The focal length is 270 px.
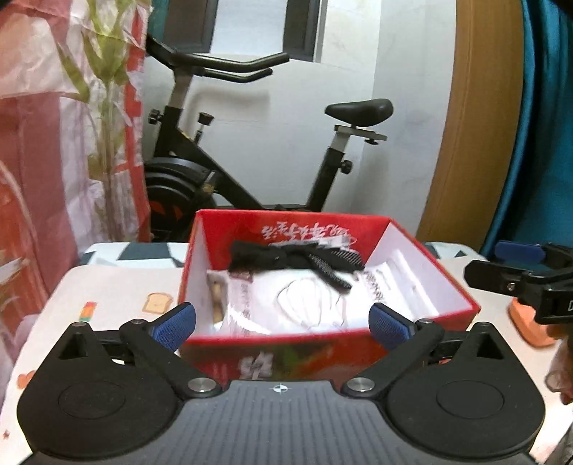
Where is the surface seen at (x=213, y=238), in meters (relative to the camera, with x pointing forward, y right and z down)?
(0.377, -0.104, 0.008)

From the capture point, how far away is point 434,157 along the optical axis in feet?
2.40

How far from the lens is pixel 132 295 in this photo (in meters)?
0.36

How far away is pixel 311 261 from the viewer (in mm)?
348

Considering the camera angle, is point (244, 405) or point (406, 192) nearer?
point (244, 405)

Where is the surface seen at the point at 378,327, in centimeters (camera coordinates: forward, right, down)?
(12.2, 4.6, 4.7)

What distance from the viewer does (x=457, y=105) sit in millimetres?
594

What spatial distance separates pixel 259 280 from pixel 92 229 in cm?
40.8

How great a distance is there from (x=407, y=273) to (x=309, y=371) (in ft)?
0.73

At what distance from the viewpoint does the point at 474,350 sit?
0.07 m

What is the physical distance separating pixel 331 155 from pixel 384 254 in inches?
23.53

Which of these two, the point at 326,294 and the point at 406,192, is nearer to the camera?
the point at 326,294

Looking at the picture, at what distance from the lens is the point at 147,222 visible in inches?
30.49

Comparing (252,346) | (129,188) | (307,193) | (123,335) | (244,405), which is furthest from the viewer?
(307,193)

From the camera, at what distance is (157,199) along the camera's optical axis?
0.87m

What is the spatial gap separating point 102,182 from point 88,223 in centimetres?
10.4

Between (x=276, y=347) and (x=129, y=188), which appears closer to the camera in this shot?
(x=276, y=347)

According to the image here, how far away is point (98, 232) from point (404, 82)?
110.6 centimetres

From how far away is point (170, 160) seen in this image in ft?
2.71

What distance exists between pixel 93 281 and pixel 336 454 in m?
0.48

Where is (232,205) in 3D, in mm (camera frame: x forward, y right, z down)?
(953, -192, -98)

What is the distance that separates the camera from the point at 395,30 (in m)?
0.84

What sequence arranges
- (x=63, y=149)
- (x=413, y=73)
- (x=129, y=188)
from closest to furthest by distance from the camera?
1. (x=63, y=149)
2. (x=129, y=188)
3. (x=413, y=73)
